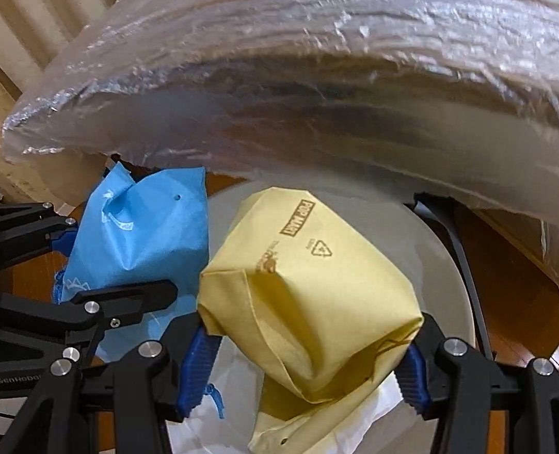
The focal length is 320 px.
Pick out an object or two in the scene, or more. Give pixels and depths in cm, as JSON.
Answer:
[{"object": "yellow pouch", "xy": [312, 302], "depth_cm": 8.2}, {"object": "plastic-wrapped bench", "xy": [421, 45], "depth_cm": 7.8}]

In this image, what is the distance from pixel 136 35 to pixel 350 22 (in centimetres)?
14.9

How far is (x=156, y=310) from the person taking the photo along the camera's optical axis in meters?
0.155

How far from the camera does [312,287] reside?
0.083 m

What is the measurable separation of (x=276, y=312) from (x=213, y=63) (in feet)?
0.303

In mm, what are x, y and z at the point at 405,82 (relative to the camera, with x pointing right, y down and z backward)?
(35, -41, -79)

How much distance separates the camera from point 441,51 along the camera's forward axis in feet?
0.244

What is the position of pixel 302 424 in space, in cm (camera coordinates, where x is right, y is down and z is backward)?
(0.7, 6.7, -9.2)

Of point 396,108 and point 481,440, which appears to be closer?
point 481,440

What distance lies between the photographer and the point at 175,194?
15.4 centimetres

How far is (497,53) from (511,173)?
0.037 metres

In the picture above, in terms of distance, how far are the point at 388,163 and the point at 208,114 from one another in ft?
0.242

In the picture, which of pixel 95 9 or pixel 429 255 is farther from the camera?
pixel 95 9

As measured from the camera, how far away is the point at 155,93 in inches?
5.05

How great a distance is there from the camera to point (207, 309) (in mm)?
94

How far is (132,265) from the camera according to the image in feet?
0.463

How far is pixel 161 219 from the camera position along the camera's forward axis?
150 millimetres

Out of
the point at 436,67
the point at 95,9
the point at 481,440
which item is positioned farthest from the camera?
the point at 95,9
